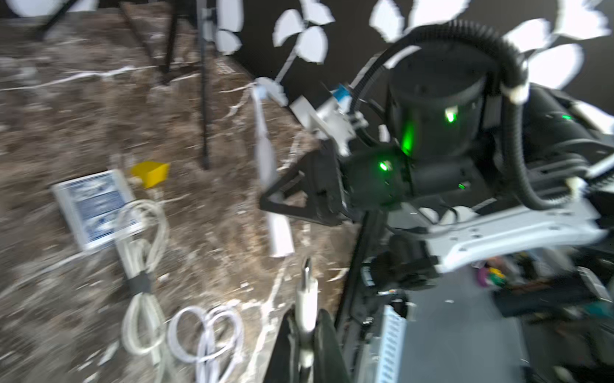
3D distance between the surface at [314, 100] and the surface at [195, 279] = 27.6cm
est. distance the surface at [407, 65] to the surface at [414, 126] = 4.0cm
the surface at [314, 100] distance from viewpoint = 27.0cm
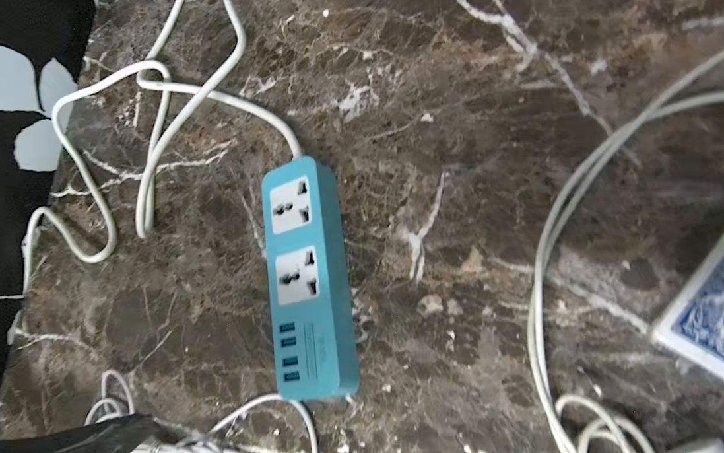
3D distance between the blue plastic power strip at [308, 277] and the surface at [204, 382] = 14.2cm
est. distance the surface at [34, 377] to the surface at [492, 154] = 51.8cm
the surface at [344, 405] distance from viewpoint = 29.8cm
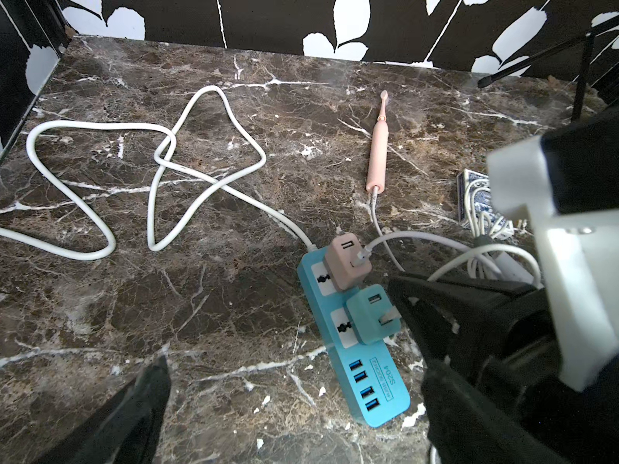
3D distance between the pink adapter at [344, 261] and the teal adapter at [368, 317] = 4.8cm
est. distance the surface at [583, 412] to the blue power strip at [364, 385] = 16.2cm
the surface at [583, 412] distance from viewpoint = 10.4cm
